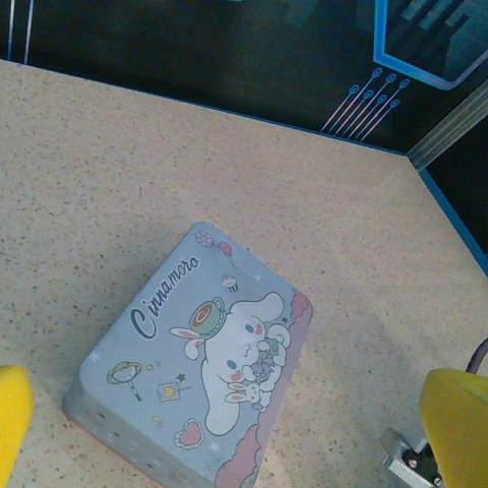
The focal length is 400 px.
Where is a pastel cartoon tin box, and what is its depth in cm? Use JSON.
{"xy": [180, 388], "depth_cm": 25.2}
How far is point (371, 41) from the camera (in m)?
0.607
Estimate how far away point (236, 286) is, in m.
0.321
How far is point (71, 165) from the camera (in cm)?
41.5
